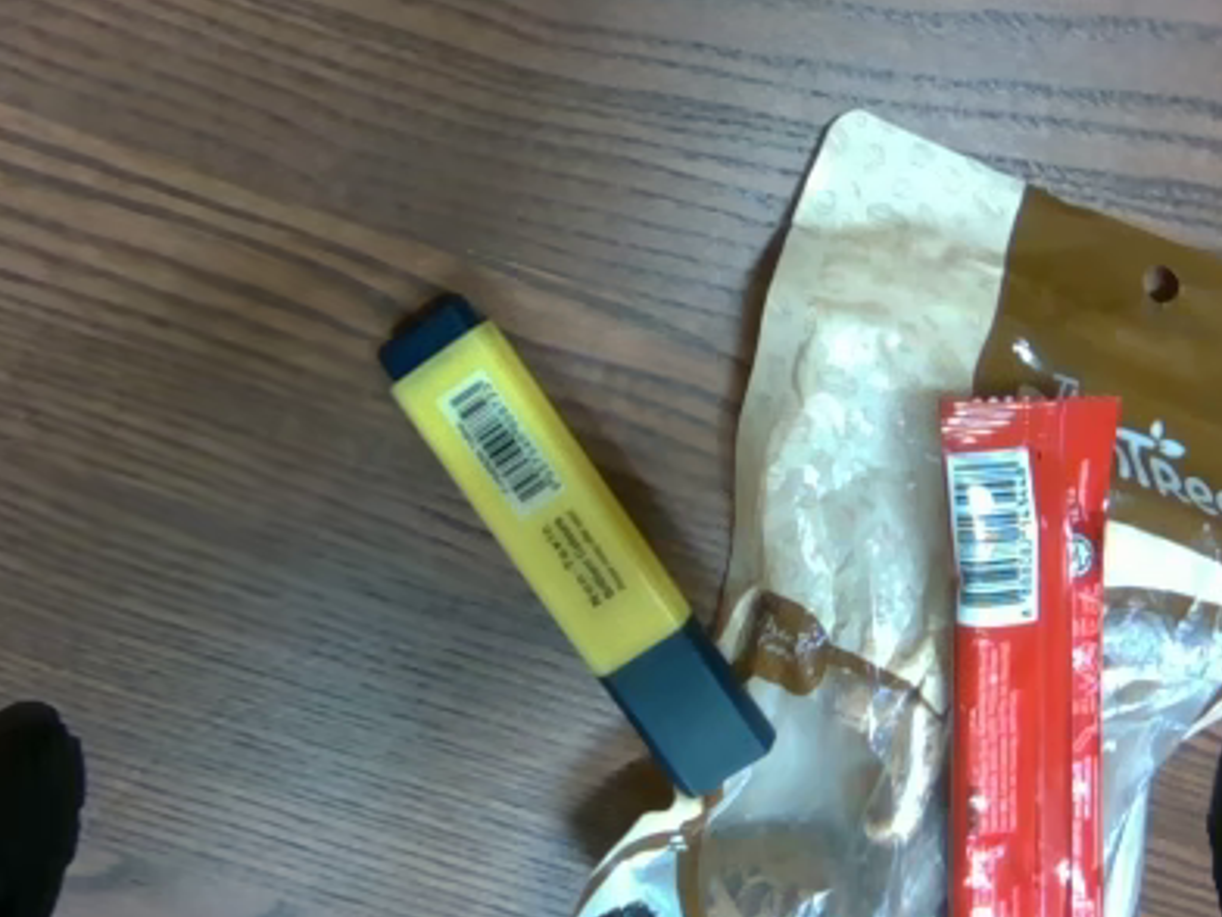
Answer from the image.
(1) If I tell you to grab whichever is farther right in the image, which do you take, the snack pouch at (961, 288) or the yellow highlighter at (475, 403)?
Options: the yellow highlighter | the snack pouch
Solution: the snack pouch
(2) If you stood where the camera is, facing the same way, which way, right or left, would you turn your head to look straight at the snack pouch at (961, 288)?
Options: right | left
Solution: right
